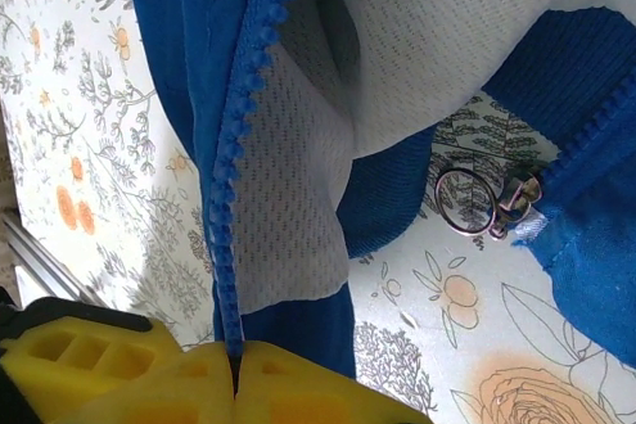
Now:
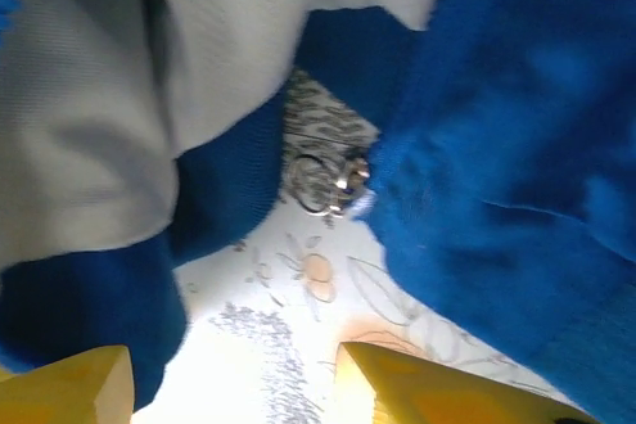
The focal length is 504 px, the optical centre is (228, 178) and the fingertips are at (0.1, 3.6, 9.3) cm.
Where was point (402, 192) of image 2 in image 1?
[589, 220]
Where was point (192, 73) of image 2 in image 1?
[365, 87]
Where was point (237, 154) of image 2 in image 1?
[385, 167]
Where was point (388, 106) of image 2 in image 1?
[585, 120]
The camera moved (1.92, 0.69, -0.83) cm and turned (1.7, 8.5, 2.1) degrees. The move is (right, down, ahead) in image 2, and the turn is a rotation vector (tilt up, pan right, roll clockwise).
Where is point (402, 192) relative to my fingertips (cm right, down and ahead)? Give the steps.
In image 1: (589, 220)
Lens distortion: small
Without the rotation = (589, 220) rotated by (-1.7, -8.5, -2.1) degrees = (488, 220)
Shift in x = 488 - 402 = 86 px
Pixels from centre = 488 - 228 = 260 px
Depth = (focal length × move right - pixels from centre × move ahead) / shift = (504 × 1.92 - 260 × (-0.83)) / 86 = (967.68 - (-215.8)) / 86 = 1183.48 / 86 = 13.8 cm
Right of the camera = (x - centre x) × depth / focal length = (402 - 228) × 13.8 / 504 = 4.8 cm
Down from the camera = (y - centre y) × depth / focal length = (192 - 178) × 13.8 / 504 = 0.4 cm
Offset = (right, down, depth) - fingertips = (4.8, 0.4, 13.8) - (0.1, 3.6, 9.3) = (4.7, -3.2, 4.5) cm
If I closed now, would that point be between the fingertips? no
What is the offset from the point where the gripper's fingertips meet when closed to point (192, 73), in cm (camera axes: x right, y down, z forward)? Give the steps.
In image 1: (365, 87)
Lens distortion: small
Without the rotation = (365, 87) rotated by (-1.7, -8.5, -2.1) degrees = (284, 101)
Shift in x = 284 - 192 = 92 px
Pixels from centre = 284 - 228 = 56 px
Depth = (focal length × move right - pixels from centre × move ahead) / shift = (504 × 1.92 - 56 × (-0.83)) / 92 = (967.68 - (-46.48)) / 92 = 1014.16 / 92 = 11.0 cm
Right of the camera = (x - centre x) × depth / focal length = (192 - 228) × 11.0 / 504 = -0.8 cm
Down from the camera = (y - centre y) × depth / focal length = (73 - 178) × 11.0 / 504 = -2.3 cm
Offset = (right, down, depth) - fingertips = (-0.8, -2.3, 11.0) - (0.1, 3.6, 9.3) = (-0.9, -5.9, 1.7) cm
If I closed now, would that point be between the fingertips? no
